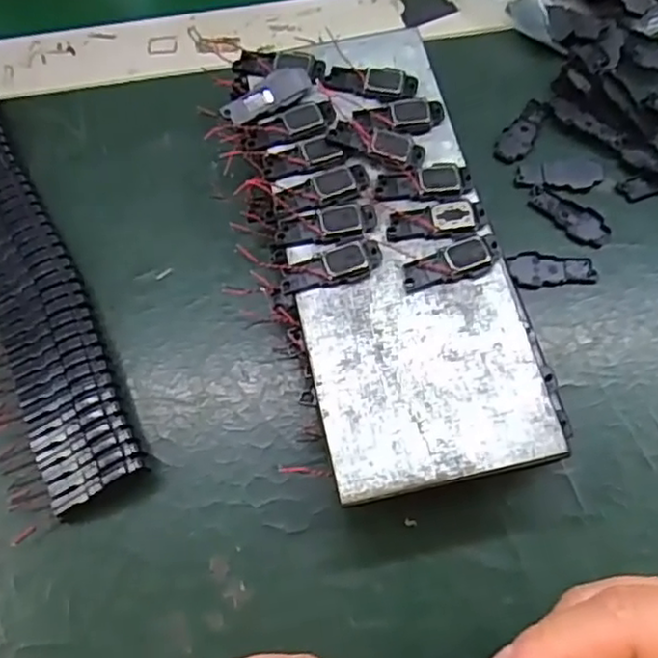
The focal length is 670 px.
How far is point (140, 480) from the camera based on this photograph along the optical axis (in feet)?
0.872

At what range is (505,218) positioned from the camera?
1.014 feet

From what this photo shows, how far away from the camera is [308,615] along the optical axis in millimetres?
248

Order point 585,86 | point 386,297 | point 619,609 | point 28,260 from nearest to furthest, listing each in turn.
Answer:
point 619,609 < point 386,297 < point 28,260 < point 585,86

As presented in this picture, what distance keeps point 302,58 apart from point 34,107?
148 mm

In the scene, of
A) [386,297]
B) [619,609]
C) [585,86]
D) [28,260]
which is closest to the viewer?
[619,609]

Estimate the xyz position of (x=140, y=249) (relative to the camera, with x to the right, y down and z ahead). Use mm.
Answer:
(-87, -36, 309)

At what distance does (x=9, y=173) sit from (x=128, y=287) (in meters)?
0.078

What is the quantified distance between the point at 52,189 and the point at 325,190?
0.141m

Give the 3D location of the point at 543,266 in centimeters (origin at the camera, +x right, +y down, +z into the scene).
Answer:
(9.5, -2.8, 29.9)

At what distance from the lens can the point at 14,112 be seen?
34.5cm

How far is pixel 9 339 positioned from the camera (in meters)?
0.283

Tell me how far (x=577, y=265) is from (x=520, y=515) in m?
0.113

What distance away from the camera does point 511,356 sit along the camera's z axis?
24.2 cm

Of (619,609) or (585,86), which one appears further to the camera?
(585,86)

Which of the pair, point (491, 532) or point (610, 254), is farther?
point (610, 254)

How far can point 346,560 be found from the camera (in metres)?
0.256

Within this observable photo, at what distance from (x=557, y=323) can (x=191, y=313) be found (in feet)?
0.520

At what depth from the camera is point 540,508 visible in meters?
0.260

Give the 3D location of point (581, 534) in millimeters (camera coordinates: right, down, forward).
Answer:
(96, 78, 257)

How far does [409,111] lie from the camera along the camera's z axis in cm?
28.1

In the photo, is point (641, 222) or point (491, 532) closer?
point (491, 532)

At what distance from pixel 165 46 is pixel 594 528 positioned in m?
0.308
